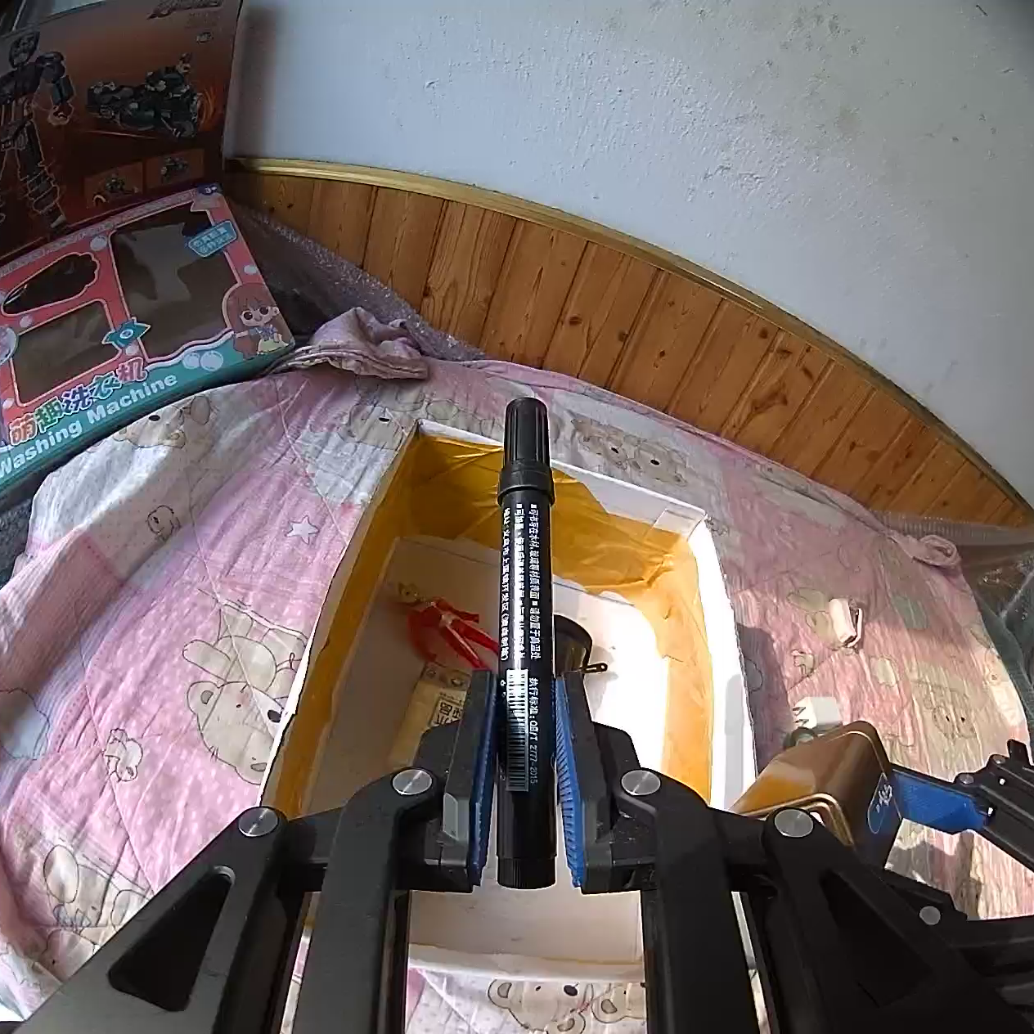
Do you know how wide the black marker near x=525, y=573 is, in cm?
1.3

Say the depth of the black marker near x=525, y=573. Give it in cm.
12.8

Report the depth value at the pink bed quilt near x=116, y=622. Give it in cm.
28.0

